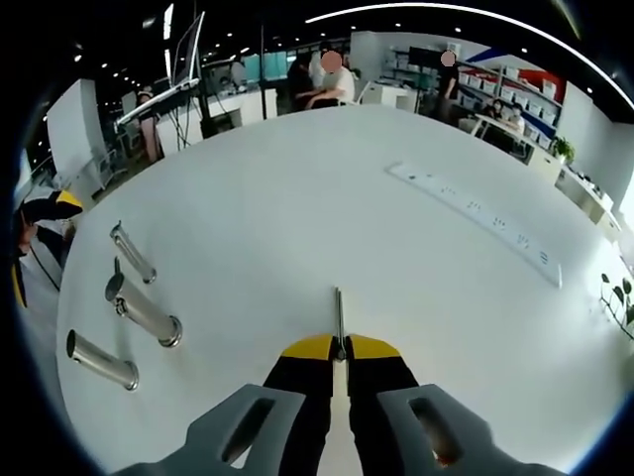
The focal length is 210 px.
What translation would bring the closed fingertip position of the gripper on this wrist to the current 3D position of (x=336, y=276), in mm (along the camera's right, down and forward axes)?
(1, -36, 34)

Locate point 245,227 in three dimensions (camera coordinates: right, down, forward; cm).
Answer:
(-8.4, -1.5, 19.6)

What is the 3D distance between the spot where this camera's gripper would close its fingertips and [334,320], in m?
0.013

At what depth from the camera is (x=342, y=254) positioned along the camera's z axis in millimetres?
174

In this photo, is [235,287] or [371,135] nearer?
[235,287]

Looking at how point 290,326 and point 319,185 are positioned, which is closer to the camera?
point 290,326

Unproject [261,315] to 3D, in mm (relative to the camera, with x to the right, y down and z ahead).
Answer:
(-48, 51, 134)

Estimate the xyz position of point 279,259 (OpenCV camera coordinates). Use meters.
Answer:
(-0.041, 0.014, 0.169)

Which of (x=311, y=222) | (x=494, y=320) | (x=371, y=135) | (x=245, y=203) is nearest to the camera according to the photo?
(x=494, y=320)

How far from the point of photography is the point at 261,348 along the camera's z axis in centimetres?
11.8

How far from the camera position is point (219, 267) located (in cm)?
16.2

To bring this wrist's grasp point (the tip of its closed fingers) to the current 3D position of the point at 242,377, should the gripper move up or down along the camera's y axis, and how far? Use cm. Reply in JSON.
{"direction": "down", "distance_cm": 2.2}

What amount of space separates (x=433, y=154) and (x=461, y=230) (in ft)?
0.769

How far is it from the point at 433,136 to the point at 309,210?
0.466 m

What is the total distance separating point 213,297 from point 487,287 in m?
0.233

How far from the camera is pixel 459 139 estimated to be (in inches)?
19.39

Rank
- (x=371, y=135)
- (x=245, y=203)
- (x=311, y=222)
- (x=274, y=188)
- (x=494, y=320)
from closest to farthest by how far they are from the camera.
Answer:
1. (x=494, y=320)
2. (x=311, y=222)
3. (x=245, y=203)
4. (x=274, y=188)
5. (x=371, y=135)

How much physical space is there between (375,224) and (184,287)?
18.6cm

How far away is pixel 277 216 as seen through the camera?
0.682ft

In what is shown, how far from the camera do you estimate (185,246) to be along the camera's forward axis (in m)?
0.177

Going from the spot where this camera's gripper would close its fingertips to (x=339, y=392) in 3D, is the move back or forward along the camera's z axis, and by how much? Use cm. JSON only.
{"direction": "back", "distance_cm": 2.6}

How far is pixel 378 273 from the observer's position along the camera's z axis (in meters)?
0.161

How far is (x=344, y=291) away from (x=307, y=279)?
0.029 metres

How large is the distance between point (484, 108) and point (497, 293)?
5066 mm

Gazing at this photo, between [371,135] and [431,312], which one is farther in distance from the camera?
[371,135]

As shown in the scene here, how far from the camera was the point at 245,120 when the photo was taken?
1657 mm

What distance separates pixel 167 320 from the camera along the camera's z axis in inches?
4.40
